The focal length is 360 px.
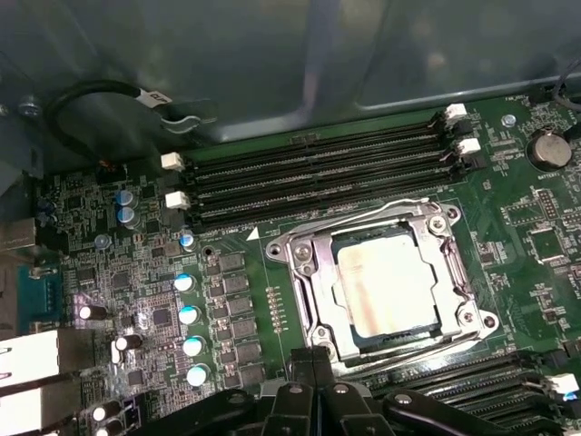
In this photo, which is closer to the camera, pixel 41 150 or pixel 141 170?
pixel 41 150

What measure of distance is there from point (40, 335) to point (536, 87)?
0.278 meters

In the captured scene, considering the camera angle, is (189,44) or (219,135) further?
(219,135)

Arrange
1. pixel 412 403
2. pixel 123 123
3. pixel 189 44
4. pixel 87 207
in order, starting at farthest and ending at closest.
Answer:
pixel 87 207, pixel 123 123, pixel 189 44, pixel 412 403

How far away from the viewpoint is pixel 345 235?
18.0cm

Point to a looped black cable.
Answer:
[98,86]

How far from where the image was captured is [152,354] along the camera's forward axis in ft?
0.534

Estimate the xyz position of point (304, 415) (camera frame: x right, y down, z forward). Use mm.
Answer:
(4, 50, 92)

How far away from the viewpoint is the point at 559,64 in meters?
0.193

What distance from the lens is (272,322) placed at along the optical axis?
0.554 feet

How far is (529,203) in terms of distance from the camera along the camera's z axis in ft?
0.629

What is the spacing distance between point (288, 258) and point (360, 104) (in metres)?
0.090

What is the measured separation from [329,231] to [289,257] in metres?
0.024

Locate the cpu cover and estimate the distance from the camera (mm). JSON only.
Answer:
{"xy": [312, 272], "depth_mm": 172}

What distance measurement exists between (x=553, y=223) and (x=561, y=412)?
3.61 inches

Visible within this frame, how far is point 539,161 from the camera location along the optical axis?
19.4cm

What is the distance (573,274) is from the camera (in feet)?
0.597

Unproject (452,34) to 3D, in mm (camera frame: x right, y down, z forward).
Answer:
(70, -80, 152)

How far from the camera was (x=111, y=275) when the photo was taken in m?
0.171
